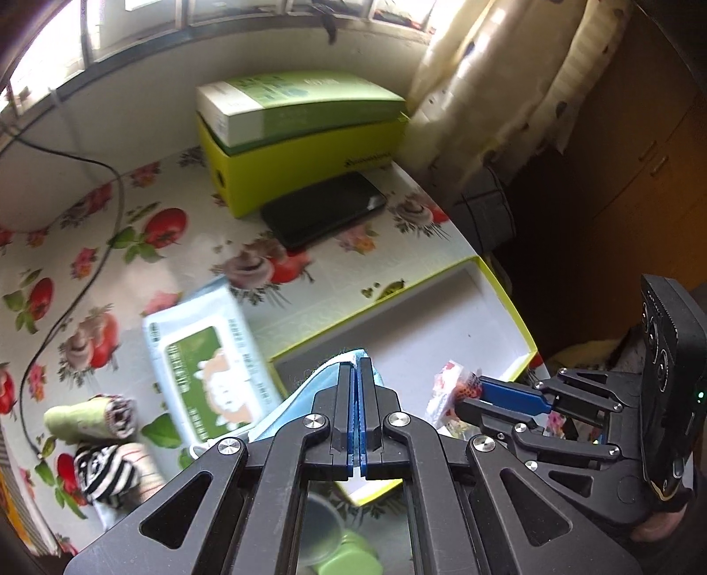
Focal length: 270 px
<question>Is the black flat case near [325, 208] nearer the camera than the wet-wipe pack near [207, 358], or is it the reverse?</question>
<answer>wet-wipe pack</answer>
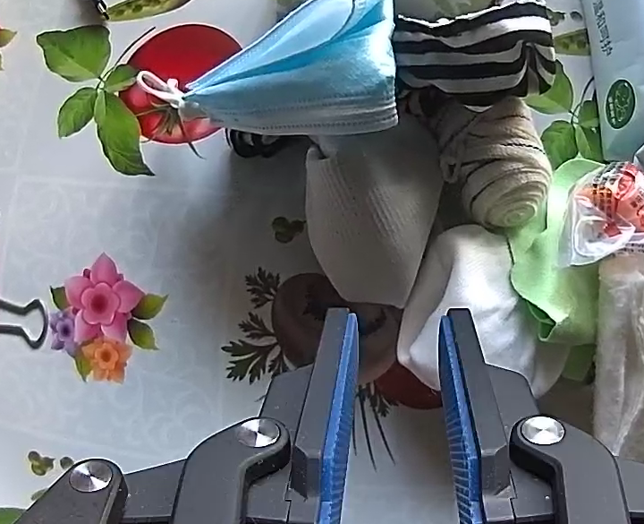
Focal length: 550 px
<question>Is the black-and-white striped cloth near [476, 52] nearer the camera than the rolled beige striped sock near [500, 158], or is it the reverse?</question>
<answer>black-and-white striped cloth</answer>
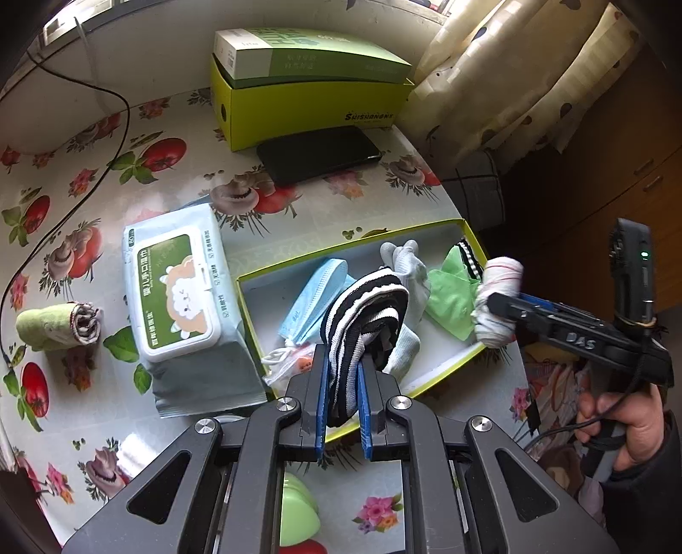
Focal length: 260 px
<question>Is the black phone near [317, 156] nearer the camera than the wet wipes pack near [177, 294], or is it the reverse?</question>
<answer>wet wipes pack</answer>
